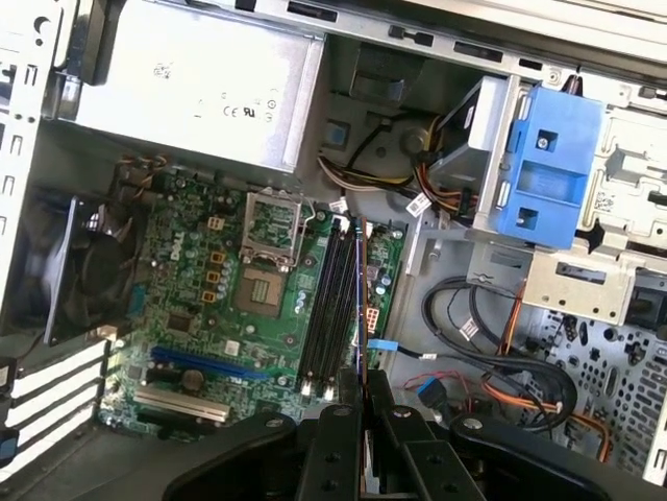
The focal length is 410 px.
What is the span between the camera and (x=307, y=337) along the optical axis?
14.82 inches

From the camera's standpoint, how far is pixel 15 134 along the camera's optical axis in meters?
0.22

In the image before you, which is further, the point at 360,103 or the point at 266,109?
the point at 360,103

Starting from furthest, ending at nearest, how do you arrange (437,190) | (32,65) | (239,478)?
1. (437,190)
2. (32,65)
3. (239,478)

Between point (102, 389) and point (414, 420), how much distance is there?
375 mm

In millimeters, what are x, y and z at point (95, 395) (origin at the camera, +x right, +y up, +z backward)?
(-224, -132, -383)

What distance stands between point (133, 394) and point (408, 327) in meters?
0.27

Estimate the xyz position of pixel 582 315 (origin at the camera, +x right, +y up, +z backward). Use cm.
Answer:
(14.3, -3.5, -23.5)

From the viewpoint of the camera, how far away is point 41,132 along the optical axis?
222 mm

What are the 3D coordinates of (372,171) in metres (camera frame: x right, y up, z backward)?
(0.036, 0.077, -0.382)

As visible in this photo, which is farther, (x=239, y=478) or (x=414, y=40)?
(x=414, y=40)

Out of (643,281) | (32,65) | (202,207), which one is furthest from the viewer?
(202,207)

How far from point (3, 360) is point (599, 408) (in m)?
0.39

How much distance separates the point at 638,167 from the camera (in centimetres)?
22.6

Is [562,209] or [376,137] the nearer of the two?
[562,209]

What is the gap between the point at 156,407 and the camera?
1.264ft

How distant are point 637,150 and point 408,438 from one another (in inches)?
8.92

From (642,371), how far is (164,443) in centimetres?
39.3

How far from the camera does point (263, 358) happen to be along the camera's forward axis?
0.38 meters

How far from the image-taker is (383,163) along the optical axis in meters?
0.38

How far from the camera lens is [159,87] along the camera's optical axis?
9.13 inches

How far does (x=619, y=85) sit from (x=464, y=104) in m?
0.08

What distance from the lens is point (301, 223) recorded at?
36.6 centimetres
